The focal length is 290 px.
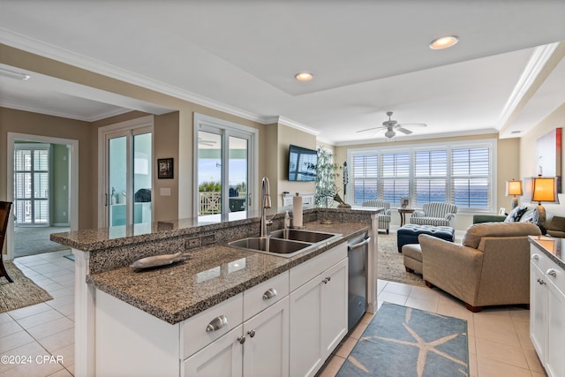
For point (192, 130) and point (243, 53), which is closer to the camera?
point (243, 53)

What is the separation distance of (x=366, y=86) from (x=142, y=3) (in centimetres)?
281

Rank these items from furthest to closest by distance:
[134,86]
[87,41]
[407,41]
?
[134,86]
[87,41]
[407,41]

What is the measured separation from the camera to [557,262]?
152 centimetres

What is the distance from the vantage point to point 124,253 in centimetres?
138

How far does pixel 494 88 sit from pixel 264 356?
4.41 metres

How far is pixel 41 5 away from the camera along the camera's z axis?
2.06 metres

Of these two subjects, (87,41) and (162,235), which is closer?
(162,235)

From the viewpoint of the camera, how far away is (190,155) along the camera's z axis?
4.23 metres

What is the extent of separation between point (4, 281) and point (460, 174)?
883 centimetres

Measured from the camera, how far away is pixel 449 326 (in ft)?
8.27

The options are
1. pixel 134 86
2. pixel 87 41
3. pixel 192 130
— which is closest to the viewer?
pixel 87 41

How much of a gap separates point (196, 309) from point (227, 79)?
10.3 feet

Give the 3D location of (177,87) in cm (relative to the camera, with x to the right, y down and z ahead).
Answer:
(-141, -136, 384)

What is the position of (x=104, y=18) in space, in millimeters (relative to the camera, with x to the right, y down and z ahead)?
(-1377, -1319, 2207)

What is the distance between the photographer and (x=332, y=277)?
1947mm

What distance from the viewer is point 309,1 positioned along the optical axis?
160cm

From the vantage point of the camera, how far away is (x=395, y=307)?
2.89 meters

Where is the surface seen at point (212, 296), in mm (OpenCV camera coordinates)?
(-252, 387, 1023)

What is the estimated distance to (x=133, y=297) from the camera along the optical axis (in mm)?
1029

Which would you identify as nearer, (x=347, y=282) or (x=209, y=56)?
(x=347, y=282)

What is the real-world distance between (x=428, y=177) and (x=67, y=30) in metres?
7.70

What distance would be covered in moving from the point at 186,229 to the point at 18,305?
265cm
